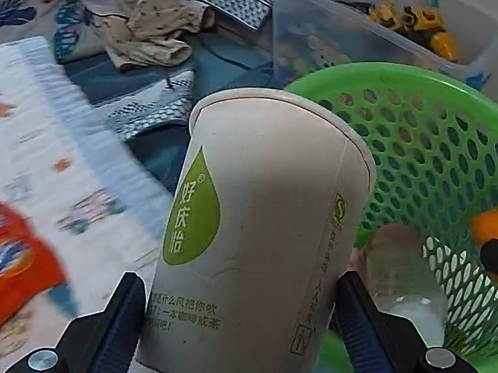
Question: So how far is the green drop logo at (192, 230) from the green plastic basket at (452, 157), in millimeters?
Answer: 339 millimeters

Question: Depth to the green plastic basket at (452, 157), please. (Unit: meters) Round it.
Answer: 0.36 meters

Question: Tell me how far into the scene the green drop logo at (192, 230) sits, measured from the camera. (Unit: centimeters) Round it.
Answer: 11 centimeters

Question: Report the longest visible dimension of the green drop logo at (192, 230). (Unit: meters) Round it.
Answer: 0.03 meters

